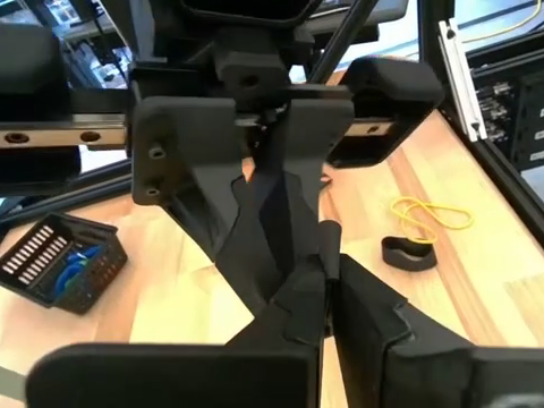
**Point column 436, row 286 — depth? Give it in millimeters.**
331 mm, roughly.

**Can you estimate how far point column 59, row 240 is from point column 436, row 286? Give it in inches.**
About 19.8 in apart.

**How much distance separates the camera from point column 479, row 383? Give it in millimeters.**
Point column 479, row 383 sits about 35 mm away.

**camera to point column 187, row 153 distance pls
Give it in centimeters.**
I'd say 11.8 cm.

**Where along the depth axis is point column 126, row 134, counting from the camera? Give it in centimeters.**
I'd say 12.9 cm.

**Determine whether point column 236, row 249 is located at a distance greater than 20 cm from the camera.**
No

